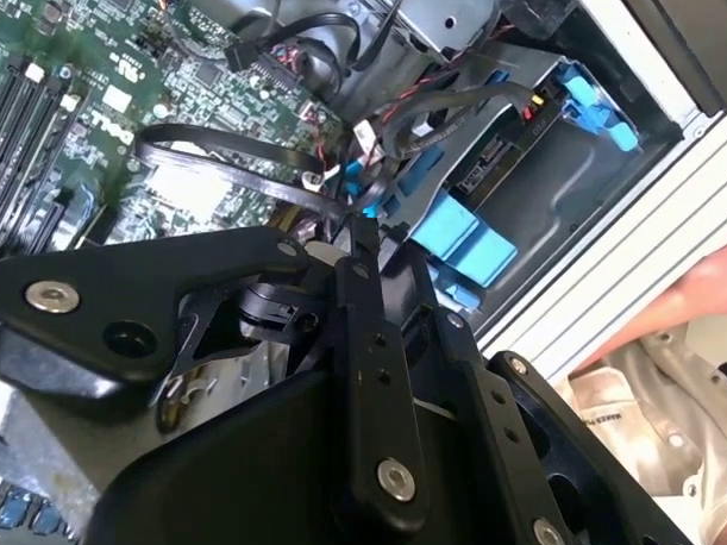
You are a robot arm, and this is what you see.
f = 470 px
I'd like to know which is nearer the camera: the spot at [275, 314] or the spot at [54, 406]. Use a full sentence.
In this photo, of the spot at [275, 314] and the spot at [54, 406], the one closer to the camera is the spot at [54, 406].

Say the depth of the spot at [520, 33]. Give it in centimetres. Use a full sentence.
Measured from the camera, the spot at [520, 33] is 22.6 centimeters away.

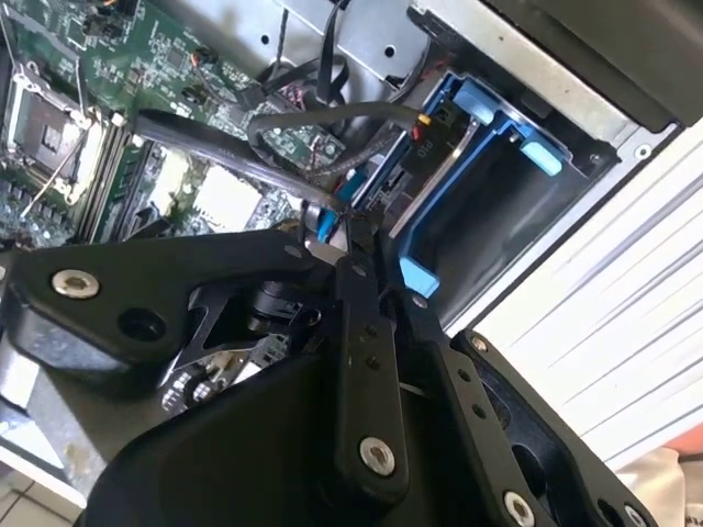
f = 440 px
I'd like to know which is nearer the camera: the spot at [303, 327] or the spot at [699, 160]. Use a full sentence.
In this photo, of the spot at [303, 327] and the spot at [699, 160], the one closer to the camera is the spot at [303, 327].

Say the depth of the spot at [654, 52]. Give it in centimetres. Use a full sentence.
Measured from the camera, the spot at [654, 52] is 13.1 centimeters away.

